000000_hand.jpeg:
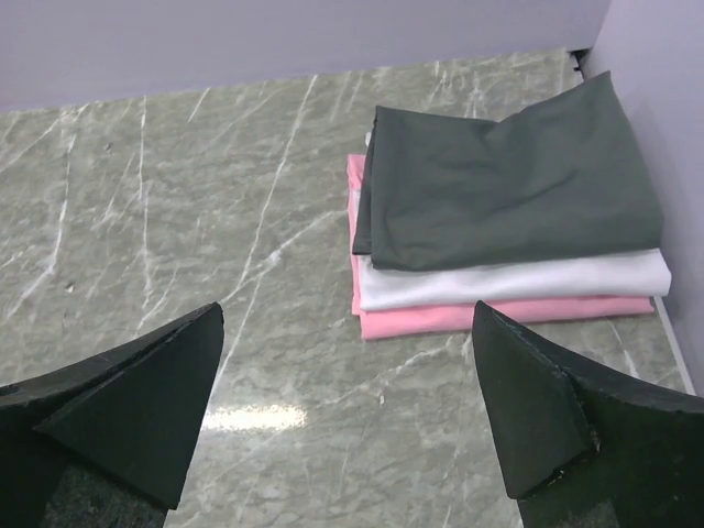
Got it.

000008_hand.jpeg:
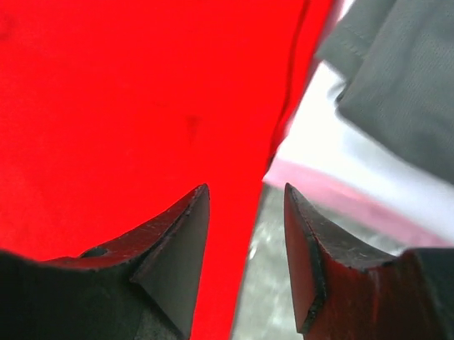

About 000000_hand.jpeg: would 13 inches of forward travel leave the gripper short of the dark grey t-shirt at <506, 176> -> No.
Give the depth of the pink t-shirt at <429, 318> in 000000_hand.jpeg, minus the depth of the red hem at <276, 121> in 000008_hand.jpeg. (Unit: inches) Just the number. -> 8.4
